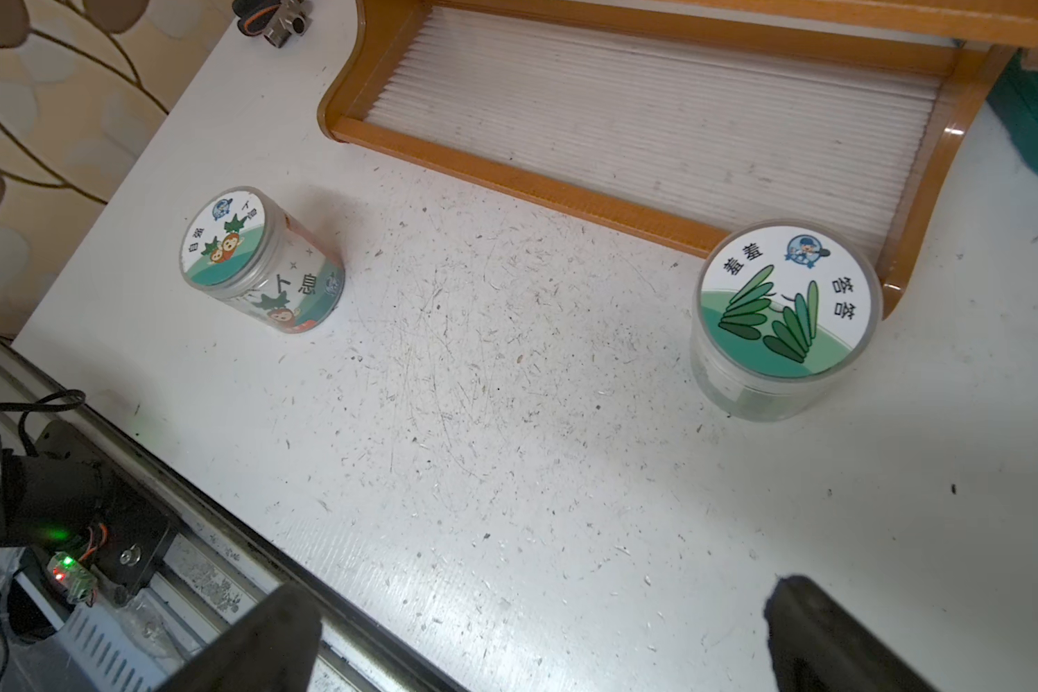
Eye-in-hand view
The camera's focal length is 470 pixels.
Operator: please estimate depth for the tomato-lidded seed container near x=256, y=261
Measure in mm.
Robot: 340 millimeters.
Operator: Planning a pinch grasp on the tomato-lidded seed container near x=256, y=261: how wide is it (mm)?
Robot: 78 millimeters.
